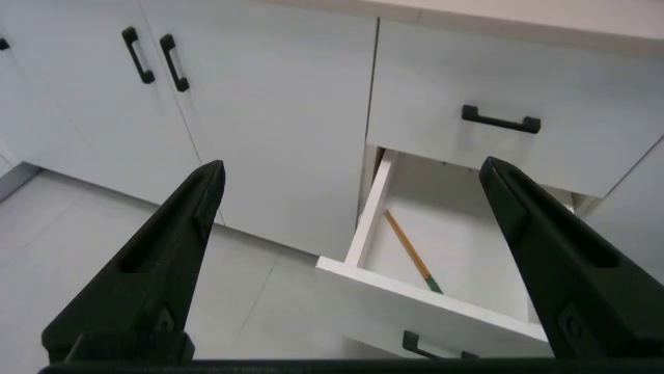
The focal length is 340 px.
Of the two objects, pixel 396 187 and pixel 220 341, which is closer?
pixel 396 187

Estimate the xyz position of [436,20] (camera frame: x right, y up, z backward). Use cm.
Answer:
(12.8, 20.3, -40.4)

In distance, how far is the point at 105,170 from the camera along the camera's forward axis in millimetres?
971

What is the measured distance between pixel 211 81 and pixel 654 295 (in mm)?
641

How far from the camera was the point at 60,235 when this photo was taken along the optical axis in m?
1.04

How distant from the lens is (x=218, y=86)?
60.9 cm

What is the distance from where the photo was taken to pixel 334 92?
53.9 centimetres

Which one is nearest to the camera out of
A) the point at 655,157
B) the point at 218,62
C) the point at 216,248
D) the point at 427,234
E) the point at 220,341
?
the point at 655,157

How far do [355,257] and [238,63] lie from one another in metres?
0.36

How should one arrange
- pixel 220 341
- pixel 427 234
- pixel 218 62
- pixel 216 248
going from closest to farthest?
pixel 218 62 < pixel 427 234 < pixel 220 341 < pixel 216 248

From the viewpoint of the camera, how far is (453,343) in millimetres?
470

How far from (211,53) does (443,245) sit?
0.55m

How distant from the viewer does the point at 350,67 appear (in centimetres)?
50.0

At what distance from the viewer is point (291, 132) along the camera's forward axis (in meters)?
0.63

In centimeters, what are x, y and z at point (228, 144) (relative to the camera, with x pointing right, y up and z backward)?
(-21.1, 9.5, -71.3)

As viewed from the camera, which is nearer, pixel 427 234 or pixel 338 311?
pixel 338 311

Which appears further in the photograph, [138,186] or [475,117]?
[138,186]

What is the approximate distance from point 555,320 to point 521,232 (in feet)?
0.09

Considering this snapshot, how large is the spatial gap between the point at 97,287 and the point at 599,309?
11.0 cm

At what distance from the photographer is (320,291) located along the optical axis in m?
0.49

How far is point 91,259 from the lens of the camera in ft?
3.26

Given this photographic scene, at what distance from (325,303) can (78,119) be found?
0.77 meters

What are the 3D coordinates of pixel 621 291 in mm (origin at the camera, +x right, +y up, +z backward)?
(64, -22, -73)
